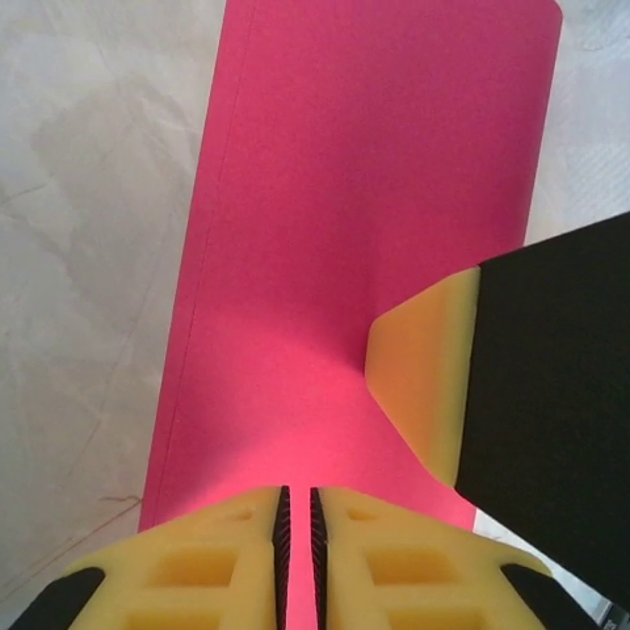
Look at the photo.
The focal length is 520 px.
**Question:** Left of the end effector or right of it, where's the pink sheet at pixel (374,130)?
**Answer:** right

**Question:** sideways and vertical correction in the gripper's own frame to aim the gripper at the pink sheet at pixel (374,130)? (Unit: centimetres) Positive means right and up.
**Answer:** (1.8, 5.9)

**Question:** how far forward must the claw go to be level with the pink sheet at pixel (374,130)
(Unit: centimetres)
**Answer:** 5.7

